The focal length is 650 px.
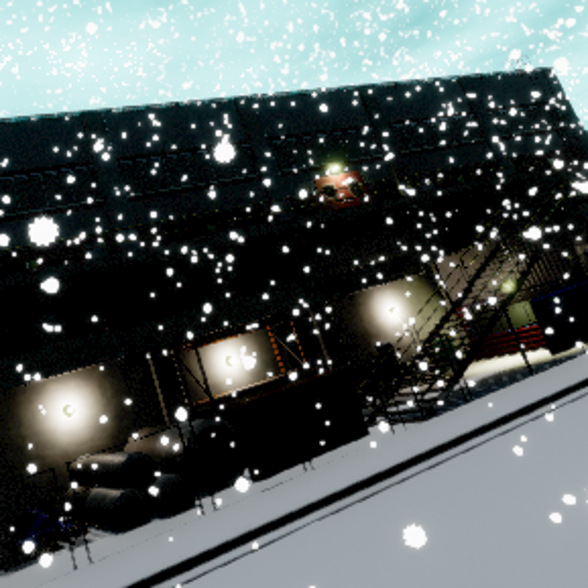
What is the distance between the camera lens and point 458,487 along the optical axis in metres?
14.2

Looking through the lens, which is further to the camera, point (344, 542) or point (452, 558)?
point (344, 542)

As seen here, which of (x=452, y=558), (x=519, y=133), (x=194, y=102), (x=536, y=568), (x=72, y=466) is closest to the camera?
(x=536, y=568)

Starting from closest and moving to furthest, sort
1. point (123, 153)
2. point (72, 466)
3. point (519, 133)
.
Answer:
point (72, 466)
point (123, 153)
point (519, 133)

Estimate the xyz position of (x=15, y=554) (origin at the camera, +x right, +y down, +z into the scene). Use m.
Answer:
(-7.43, 6.75, 17.32)

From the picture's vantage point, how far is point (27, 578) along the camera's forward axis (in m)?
15.6

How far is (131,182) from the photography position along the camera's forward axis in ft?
88.3

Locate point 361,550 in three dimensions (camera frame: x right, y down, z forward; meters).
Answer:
(0.91, 4.04, 12.00)

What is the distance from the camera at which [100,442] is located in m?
23.8

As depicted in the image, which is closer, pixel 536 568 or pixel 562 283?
pixel 536 568

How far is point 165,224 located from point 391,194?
13002mm

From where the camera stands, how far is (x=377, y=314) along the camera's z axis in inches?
1273

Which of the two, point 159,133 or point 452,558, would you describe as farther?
point 159,133

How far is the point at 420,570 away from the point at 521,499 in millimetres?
2843

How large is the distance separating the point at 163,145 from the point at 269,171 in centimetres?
534

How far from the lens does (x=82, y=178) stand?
2567 centimetres

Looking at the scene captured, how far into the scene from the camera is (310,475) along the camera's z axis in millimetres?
17760

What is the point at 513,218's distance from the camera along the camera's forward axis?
1549 inches

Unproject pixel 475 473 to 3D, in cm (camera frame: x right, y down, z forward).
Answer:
(339, 339, 1496)

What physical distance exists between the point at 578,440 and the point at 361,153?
2195 centimetres

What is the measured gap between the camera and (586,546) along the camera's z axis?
32.7ft

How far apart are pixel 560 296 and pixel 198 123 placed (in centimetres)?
1603

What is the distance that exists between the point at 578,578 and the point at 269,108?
26393 mm
